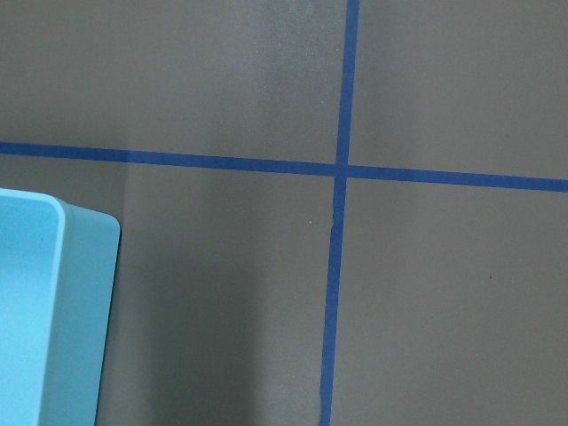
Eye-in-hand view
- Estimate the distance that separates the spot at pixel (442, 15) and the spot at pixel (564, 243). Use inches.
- 8.4 inches
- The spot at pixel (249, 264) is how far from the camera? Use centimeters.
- 33.6 centimeters
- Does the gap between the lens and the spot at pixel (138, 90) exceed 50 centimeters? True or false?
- false
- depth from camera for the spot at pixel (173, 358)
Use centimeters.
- 33.4 centimeters
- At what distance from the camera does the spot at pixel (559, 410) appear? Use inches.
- 12.9 inches
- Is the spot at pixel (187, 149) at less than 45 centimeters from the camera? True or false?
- true
